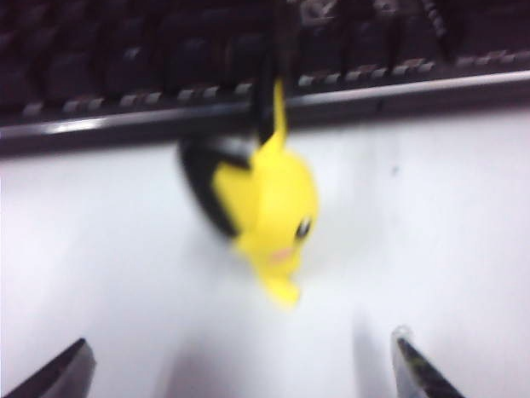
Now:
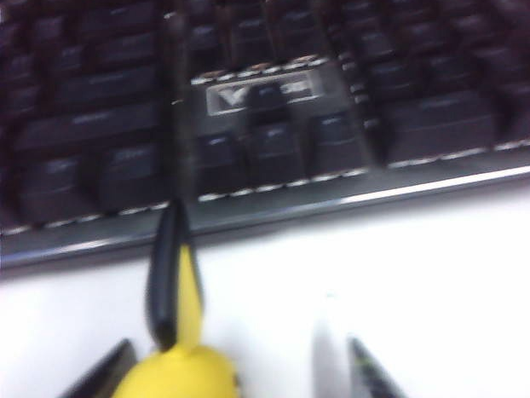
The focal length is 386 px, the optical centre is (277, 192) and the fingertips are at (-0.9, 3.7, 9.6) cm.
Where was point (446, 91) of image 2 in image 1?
[510, 2]
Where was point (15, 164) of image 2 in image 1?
[158, 42]
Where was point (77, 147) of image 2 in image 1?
[205, 32]
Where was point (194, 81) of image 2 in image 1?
out of view
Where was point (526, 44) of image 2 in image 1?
out of view
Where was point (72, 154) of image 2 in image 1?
[203, 36]
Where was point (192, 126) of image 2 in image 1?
[288, 31]
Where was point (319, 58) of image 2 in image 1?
out of view
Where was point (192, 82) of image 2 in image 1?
out of view
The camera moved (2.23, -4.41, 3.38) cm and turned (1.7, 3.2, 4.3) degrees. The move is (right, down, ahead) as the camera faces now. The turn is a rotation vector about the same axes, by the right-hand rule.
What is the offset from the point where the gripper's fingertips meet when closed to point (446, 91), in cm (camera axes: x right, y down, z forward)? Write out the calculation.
In image 1: (510, 2)
Lens distortion: small
Corrected for the turn = (510, 2) rotated by (-1.7, -3.2, -4.3) degrees = (465, 6)
Shift in y = 6 − 91 = -85 px
Pixels from centre = 6 − 192 = -186 px
Depth = (focal length × move down − pixels from centre × move ahead) / shift = (386 × (-4.41) − (-186) × 3.38) / (-85) = (-1702.26 − (-628.68)) / (-85) = -1073.58 / (-85) = 12.6 cm
Right of the camera = (x − centre x) × depth / focal length = (446 − 277) × 12.6 / 386 = 5.5 cm
Down from the camera = (y − centre y) × depth / focal length = (91 − 192) × 12.6 / 386 = -3.3 cm
Offset = (right, down, depth) − fingertips = (5.5, -3.3, 12.6) − (-0.9, 3.7, 9.6) = (6.4, -7.0, 3.0) cm
Is that point where the fingertips would close? no
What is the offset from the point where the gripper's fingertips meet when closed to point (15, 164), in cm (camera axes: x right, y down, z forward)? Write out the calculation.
In image 1: (158, 42)
Lens distortion: small
Corrected for the turn = (158, 42) rotated by (-1.7, -3.2, -4.3) degrees = (125, 62)
Shift in x = 125 − 15 = 110 px
Pixels from centre = 125 − 277 = -152 px
Depth = (focal length × move right − pixels from centre × move ahead) / shift = (386 × 2.23 − (-152) × 3.38) / 110 = (860.78 − (-513.76)) / 110 = 1374.54 / 110 = 12.5 cm
Right of the camera = (x − centre x) × depth / focal length = (15 − 277) × 12.5 / 386 = -8.5 cm
Down from the camera = (y − centre y) × depth / focal length = (164 − 192) × 12.5 / 386 = -0.9 cm
Offset = (right, down, depth) − fingertips = (-8.5, -0.9, 12.5) − (-0.9, 3.7, 9.6) = (-7.6, -4.6, 2.9) cm
Is that point where the fingertips would close? no
